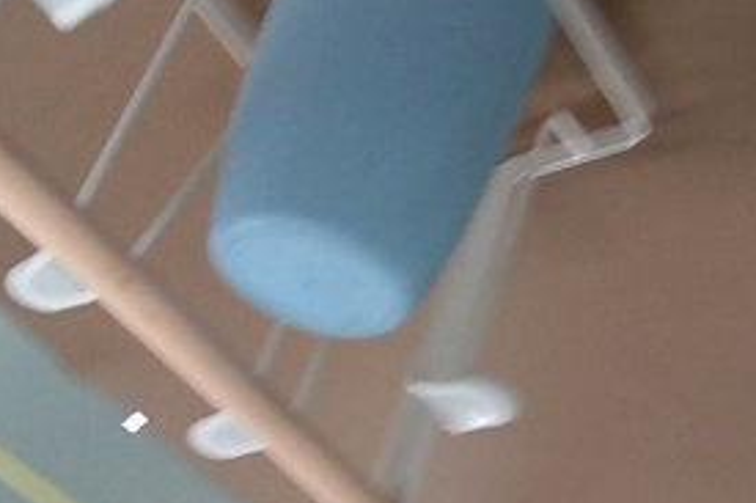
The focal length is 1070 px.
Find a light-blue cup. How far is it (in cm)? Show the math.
Location: (408, 23)
Edges: (255, 58), (503, 157)
Span in the image = √((503 - 255)² + (157 - 58)²) = 267 px
Physical span ≈ 7.3 cm
Distance = focal length · physical span / span in the image = 1070 · 7.3 / 267 = 29.3 cm
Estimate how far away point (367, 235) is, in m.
0.26
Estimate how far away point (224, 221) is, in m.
0.25
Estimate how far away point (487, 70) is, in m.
0.30
